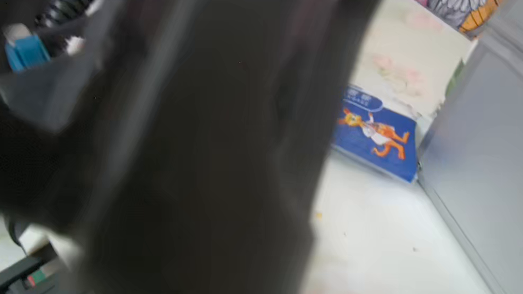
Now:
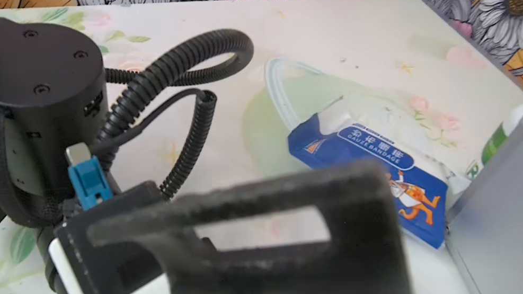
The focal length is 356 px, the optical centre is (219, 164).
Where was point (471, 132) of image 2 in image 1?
[434, 82]
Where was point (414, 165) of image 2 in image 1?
[382, 106]
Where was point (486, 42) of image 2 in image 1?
[441, 8]
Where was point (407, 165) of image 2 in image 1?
[376, 106]
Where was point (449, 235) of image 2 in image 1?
[420, 171]
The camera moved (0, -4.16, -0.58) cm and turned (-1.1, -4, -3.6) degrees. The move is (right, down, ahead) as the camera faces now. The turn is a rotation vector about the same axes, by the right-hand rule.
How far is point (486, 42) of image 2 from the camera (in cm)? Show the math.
Same point in image 1: (441, 8)
Lens distortion: small, but non-square pixels can throw off triangulation
Depth ~ 51.3 cm
